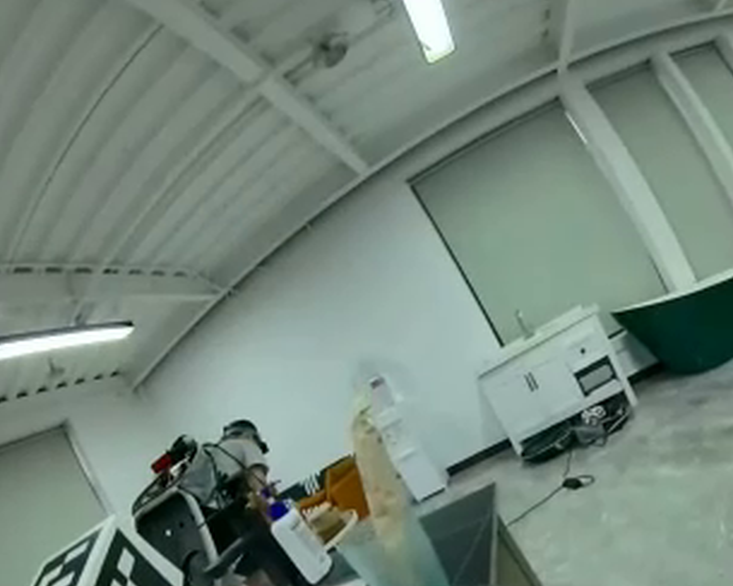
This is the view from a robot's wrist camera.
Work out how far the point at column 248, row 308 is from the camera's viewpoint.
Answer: About 3.84 meters
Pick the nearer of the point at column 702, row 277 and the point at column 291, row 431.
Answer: The point at column 702, row 277
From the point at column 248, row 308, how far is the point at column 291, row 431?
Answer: About 1.31 meters
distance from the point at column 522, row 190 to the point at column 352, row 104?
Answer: About 1.52 meters
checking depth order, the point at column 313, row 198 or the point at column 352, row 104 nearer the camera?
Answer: The point at column 352, row 104
